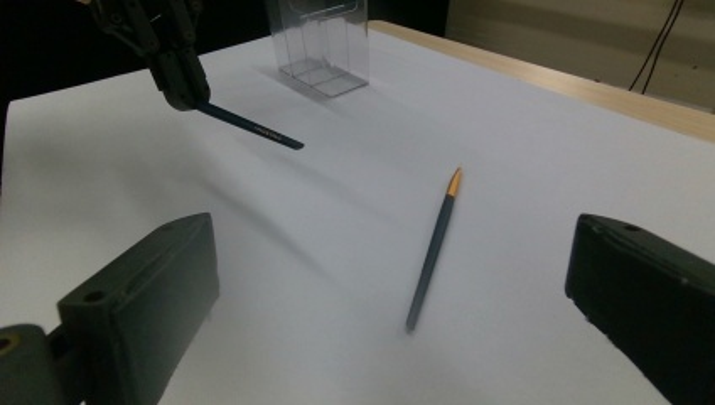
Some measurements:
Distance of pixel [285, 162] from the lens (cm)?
Roughly 32.1 centimeters from the viewpoint.
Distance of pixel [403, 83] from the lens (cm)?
Roughly 42.8 centimeters from the viewpoint.
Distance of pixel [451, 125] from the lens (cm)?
Roughly 35.0 centimeters from the viewpoint.
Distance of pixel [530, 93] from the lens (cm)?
Roughly 38.9 centimeters from the viewpoint.
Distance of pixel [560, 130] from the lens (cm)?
Roughly 33.0 centimeters from the viewpoint.
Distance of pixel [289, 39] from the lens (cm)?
Roughly 42.1 centimeters from the viewpoint.
